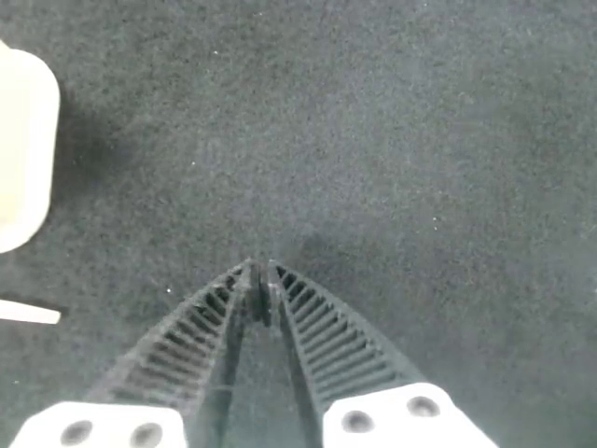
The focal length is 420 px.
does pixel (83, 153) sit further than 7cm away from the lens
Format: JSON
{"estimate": true}

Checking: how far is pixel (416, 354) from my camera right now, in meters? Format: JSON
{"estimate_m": 0.142}

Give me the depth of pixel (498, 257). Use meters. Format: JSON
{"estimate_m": 0.147}

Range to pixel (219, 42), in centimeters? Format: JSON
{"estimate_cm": 15.4}

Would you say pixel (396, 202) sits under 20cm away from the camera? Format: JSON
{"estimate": true}

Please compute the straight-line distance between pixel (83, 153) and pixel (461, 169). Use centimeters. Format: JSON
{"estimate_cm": 13.2}

